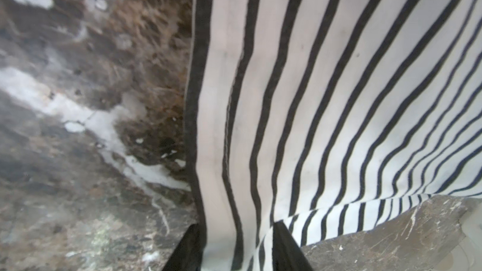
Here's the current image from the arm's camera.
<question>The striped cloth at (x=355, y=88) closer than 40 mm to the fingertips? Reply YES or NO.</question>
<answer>NO</answer>
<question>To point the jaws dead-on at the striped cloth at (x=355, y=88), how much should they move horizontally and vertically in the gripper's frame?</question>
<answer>61 mm to the right / 55 mm up</answer>
